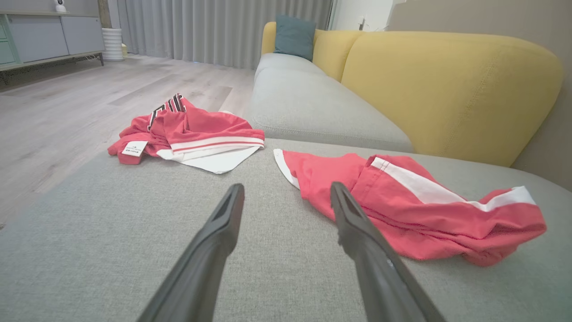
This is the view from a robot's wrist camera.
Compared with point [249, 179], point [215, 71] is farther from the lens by 101.8 inches.
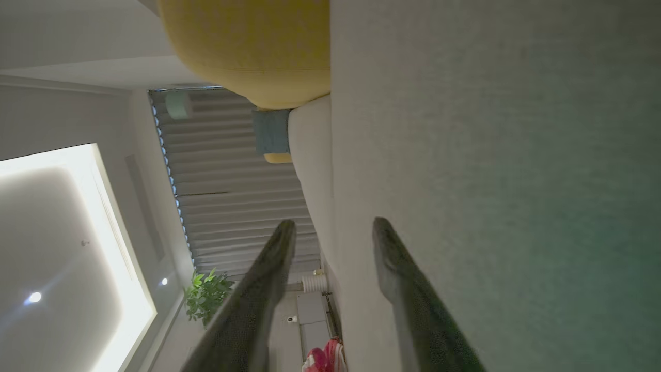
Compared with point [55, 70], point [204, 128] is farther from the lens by 74.8 inches.
